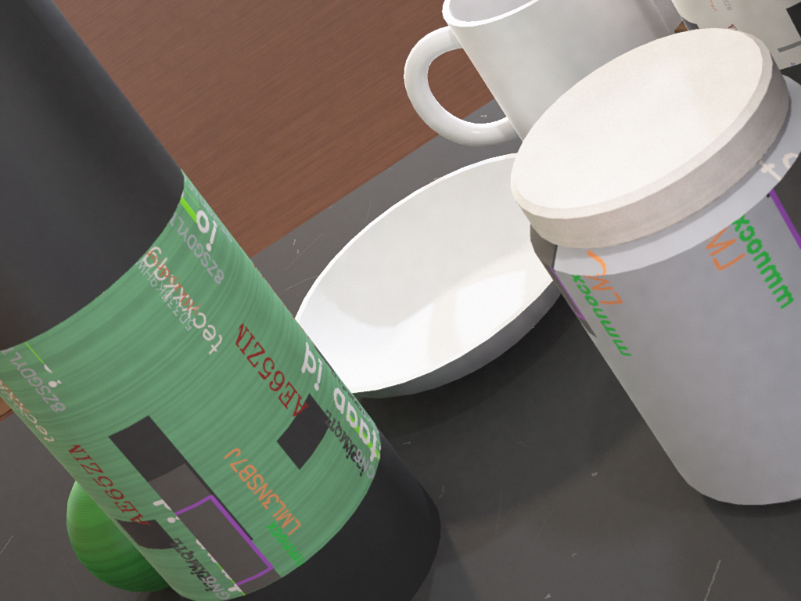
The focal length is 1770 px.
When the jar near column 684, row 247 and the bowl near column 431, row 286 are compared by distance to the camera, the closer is the jar.
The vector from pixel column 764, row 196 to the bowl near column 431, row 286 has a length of 27.7 cm.
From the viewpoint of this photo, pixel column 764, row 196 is 46.9 cm away.
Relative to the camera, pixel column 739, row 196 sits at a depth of 46.9 cm.
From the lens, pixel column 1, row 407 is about 280.4 cm away.
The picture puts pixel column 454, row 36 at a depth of 73.6 cm.
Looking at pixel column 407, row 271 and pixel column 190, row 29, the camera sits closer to pixel column 407, row 271.
